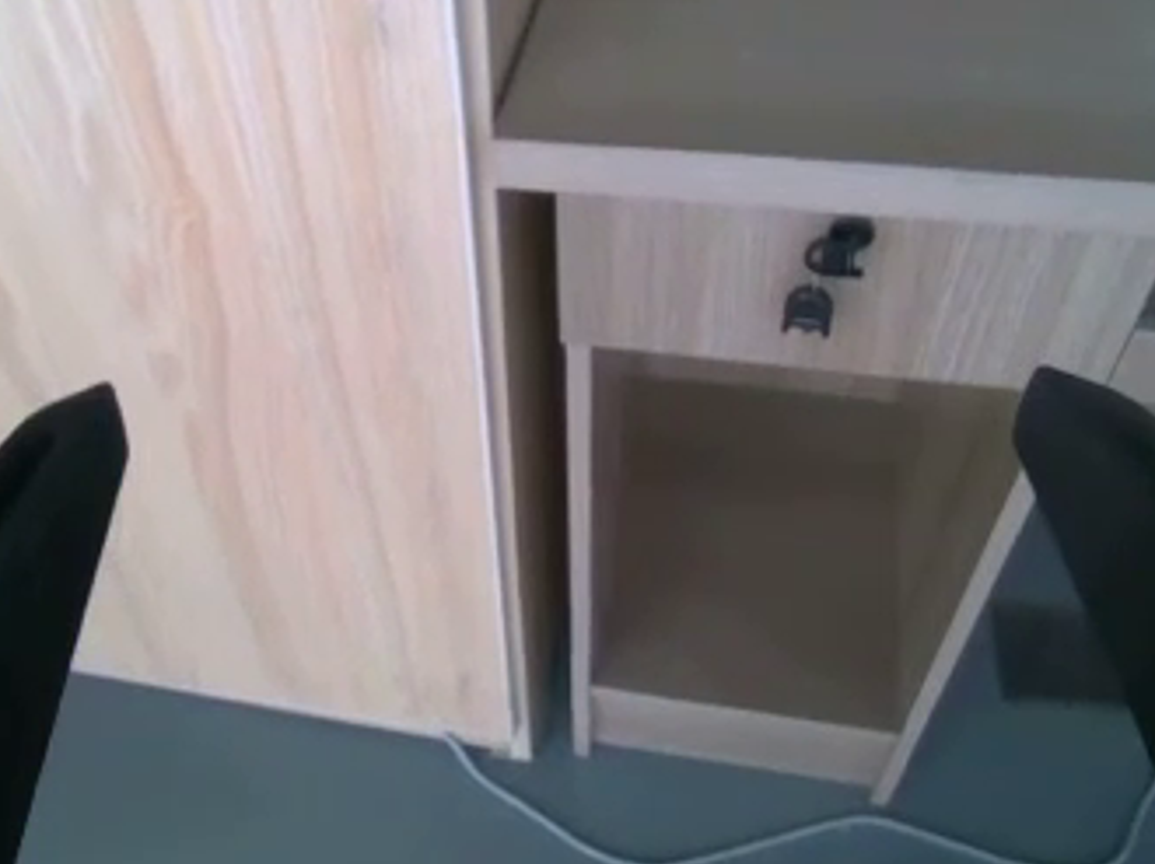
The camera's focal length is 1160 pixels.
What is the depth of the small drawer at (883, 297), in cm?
56.1
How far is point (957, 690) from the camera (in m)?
1.09
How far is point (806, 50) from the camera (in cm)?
57.5
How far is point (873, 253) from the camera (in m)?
0.56
